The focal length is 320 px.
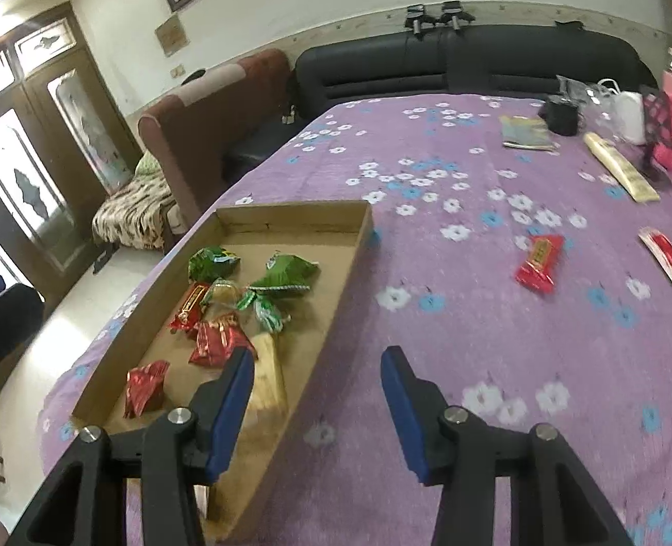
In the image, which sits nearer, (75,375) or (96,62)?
(75,375)

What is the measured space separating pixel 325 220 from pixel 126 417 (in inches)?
10.90

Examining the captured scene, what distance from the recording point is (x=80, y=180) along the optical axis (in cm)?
214.9

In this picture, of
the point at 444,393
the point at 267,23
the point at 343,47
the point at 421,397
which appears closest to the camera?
the point at 421,397

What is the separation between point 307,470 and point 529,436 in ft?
0.490

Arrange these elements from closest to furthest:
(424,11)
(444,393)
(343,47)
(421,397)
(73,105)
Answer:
1. (421,397)
2. (444,393)
3. (424,11)
4. (343,47)
5. (73,105)

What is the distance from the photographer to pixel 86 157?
2158mm

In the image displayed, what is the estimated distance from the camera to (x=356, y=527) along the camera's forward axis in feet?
0.450

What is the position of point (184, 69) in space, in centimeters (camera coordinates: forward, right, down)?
(186.9, -114.1, -157.2)

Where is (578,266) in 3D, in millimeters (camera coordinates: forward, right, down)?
(215, 210, -5)

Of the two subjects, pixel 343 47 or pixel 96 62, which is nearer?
pixel 343 47

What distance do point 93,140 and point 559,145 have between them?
3403mm

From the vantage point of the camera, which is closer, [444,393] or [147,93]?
[444,393]

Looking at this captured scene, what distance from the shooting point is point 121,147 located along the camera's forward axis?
2.498m

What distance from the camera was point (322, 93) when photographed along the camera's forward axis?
4.638ft

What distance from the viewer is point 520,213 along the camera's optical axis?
27.6cm

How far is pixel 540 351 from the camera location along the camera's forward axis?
0.182 m

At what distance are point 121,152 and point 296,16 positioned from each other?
89.75 inches

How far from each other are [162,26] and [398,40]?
72.84 inches

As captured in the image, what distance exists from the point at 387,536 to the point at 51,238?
10.446 feet

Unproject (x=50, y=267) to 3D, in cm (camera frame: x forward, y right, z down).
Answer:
(198.2, -254.5, -4.2)

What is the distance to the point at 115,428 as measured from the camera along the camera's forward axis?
0.700 ft

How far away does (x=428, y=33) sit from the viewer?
42.36 inches
